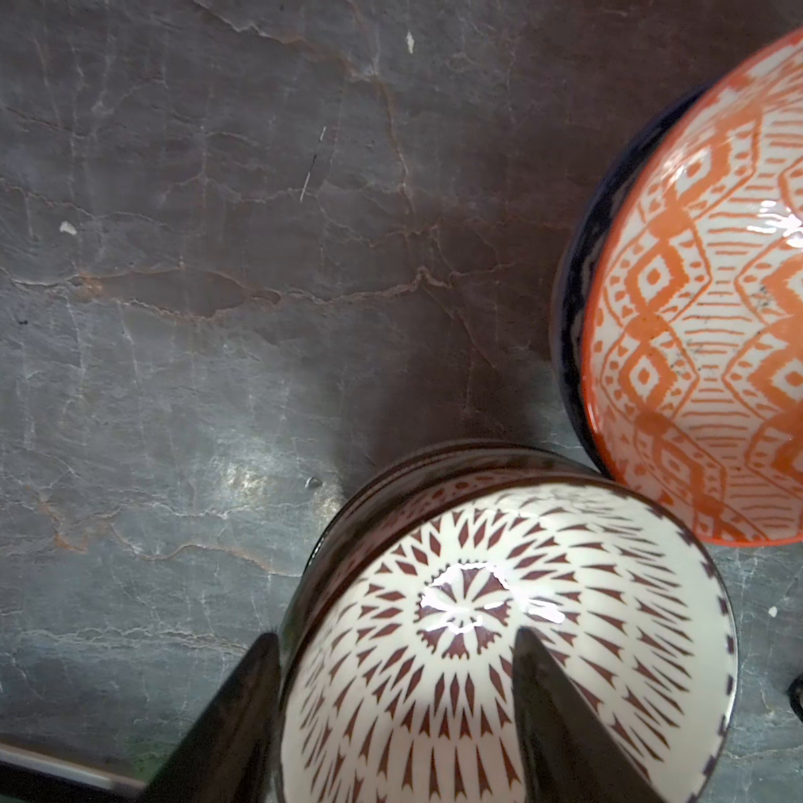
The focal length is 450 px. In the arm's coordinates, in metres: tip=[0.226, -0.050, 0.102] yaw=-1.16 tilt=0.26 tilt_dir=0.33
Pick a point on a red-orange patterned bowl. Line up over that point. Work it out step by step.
Red-orange patterned bowl: pixel (802, 278)
Spot straight below the gripper: (389, 552)
Error right in the picture ≈ 0.134 m
Error up in the picture ≈ 0.074 m
Picture right, in the arm's axes = (cos(yaw), sin(yaw)) = (cos(-1.16), sin(-1.16)) = (0.399, -0.917)
Picture up, in the arm's axes = (-sin(yaw), cos(yaw)) = (0.917, 0.399)
Move = error right × picture right + error up × picture up = 0.134 × (0.399, -0.917) + 0.074 × (0.917, 0.399) = (0.121, -0.093) m
Target = tip + move = (0.226, -0.050) + (0.121, -0.093) = (0.347, -0.143) m
Distance to move = √(0.121² + (-0.093)²) = 0.153 m
Lined up already (within 0.02 m)? 0.153 ≥ 0.02, so no
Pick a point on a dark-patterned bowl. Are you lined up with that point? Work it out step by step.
Dark-patterned bowl: pixel (615, 604)
Spot straight below the gripper: (389, 552)
Error right in the picture ≈ 0.069 m
Error up in the picture ≈ -0.017 m
Picture right, in the arm's axes = (cos(yaw), sin(yaw)) = (cos(-1.16), sin(-1.16)) = (0.399, -0.917)
Picture up, in the arm's axes = (-sin(yaw), cos(yaw)) = (0.917, 0.399)
Move = error right × picture right + error up × picture up = 0.069 × (0.399, -0.917) + (-0.017) × (0.917, 0.399) = (0.012, -0.070) m
Target = tip + move = (0.226, -0.050) + (0.012, -0.070) = (0.238, -0.120) m
Distance to move = √(0.012² + (-0.070)²) = 0.071 m
Lined up (within 0.02 m)? 0.071 ≥ 0.02, so no
